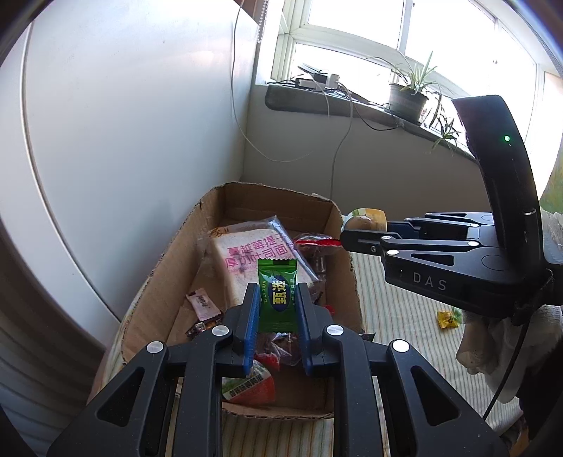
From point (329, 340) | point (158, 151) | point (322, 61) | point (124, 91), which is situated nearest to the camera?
point (329, 340)

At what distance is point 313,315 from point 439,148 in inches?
30.74

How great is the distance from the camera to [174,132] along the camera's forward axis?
0.809ft

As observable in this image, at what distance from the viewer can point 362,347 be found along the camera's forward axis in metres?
0.07

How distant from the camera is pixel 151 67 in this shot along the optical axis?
14.7 cm

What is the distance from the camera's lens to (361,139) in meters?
0.58

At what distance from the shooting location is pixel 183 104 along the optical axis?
24.2 centimetres

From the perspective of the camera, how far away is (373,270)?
285 millimetres

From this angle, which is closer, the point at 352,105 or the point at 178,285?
the point at 178,285

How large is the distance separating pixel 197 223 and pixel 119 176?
0.11m

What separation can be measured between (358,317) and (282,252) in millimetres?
96

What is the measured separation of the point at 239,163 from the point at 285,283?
580 millimetres

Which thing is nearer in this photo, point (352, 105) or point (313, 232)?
point (313, 232)

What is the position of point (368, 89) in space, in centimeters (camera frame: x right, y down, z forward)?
(57.3, -90.9, 105.7)

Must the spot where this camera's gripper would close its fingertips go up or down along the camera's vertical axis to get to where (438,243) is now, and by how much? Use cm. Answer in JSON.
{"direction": "up", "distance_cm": 2.9}

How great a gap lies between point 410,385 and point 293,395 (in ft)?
0.47

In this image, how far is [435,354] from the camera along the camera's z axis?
0.600 feet

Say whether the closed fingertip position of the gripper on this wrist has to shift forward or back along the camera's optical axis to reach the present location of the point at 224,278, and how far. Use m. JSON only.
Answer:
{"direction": "forward", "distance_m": 0.062}

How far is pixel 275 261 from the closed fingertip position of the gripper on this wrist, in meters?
0.02

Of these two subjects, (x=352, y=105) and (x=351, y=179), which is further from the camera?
(x=351, y=179)

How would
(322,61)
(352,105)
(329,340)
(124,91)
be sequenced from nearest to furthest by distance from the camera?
(329,340)
(124,91)
(352,105)
(322,61)

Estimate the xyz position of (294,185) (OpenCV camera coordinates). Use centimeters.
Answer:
(5.8, -16.3, 71.2)

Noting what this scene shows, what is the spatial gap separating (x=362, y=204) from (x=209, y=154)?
54.1cm

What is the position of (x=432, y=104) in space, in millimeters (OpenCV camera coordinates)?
(529, -440, 498)

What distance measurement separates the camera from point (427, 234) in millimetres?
148

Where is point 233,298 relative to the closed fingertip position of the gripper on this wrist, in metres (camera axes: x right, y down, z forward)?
(-0.037, 0.020, 0.043)

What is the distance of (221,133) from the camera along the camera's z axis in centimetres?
42.3
